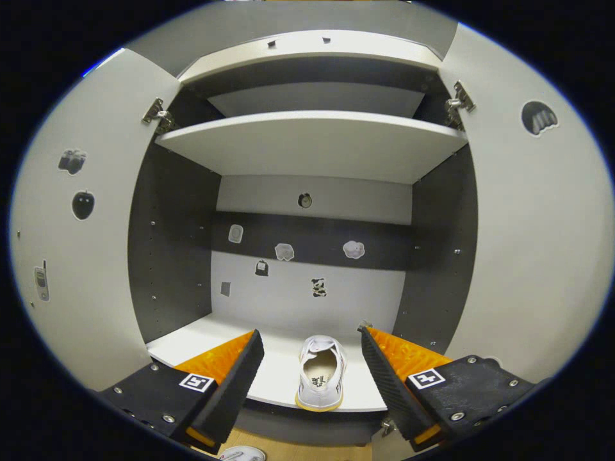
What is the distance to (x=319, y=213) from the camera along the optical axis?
499mm

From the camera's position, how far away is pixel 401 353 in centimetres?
9.5

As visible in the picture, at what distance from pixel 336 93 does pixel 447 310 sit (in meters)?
0.492

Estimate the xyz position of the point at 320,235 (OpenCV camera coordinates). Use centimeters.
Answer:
(3.2, 1.3, 49.7)

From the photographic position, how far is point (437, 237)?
0.307 meters

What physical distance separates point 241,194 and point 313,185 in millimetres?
191

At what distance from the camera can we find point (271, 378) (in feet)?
0.898

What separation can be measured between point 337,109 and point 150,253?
536 mm

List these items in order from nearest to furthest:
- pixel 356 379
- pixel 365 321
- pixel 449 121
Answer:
pixel 449 121
pixel 356 379
pixel 365 321

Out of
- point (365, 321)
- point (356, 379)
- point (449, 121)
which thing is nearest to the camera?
point (449, 121)

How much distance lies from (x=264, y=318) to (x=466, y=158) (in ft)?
1.957

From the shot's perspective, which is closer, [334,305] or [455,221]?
[455,221]

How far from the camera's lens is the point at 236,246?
51.2cm

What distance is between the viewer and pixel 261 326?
1.633ft

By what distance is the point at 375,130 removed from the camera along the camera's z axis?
0.783 ft

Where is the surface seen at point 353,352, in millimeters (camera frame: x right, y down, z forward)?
(109, 325, 394)

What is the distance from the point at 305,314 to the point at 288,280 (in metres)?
0.113

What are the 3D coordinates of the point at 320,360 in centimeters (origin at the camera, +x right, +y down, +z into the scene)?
(2.0, 23.2, 26.1)

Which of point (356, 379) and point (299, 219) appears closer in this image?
point (356, 379)

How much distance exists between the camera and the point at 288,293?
0.500m

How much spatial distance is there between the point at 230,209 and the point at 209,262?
17.4cm

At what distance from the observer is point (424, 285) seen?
32.5 centimetres

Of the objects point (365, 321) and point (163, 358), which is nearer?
point (163, 358)
